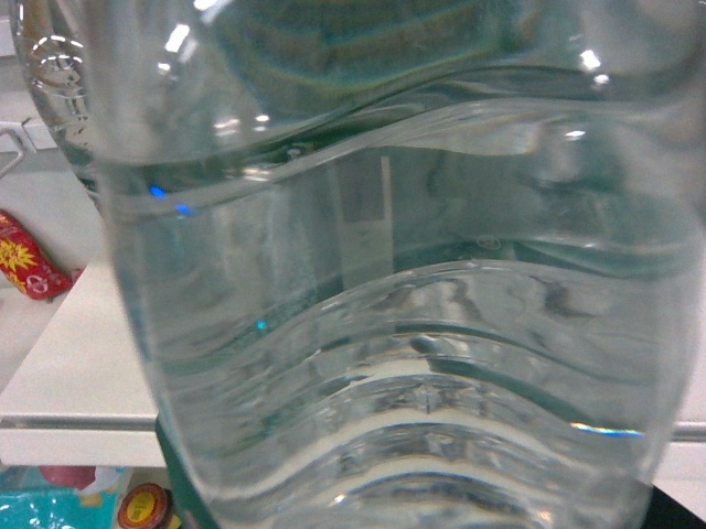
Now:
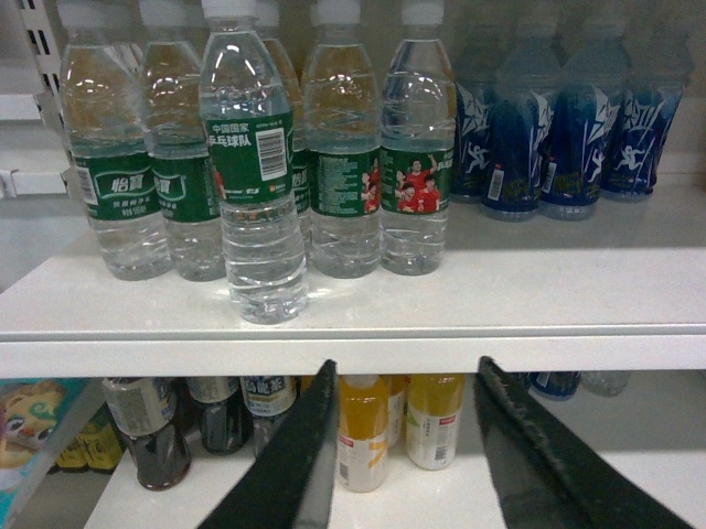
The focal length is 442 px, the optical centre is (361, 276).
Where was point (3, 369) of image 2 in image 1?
[57, 451]
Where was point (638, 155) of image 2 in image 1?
out of view
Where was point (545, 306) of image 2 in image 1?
out of view
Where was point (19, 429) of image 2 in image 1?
hidden
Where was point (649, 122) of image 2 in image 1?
out of view
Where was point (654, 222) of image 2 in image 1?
out of view
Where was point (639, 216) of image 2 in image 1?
out of view
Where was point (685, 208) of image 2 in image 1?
out of view
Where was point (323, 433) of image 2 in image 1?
on the gripper
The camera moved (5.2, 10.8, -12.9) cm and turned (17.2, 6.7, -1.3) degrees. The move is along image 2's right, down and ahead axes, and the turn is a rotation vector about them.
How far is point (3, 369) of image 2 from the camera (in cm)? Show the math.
Same point in image 1: (57, 451)
Lens distortion: small
Without the rotation = (57, 451) rotated by (-17.2, -6.7, 1.3) degrees = (-110, 654)
Shift in y = 654 − 369 = 285 px
Pixels from centre = 654 − 276 = 378 px
Depth = (focal length × move down − pixels from centre × move ahead) / shift = (442 × 10.8 − 378 × (-12.9)) / 285 = (4773.6 − (-4876.2)) / 285 = 9649.8 / 285 = 33.9 cm
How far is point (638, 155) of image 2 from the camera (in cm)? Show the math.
Same point in image 1: out of view, so can't triangulate
Depth ≈ 54.9 cm
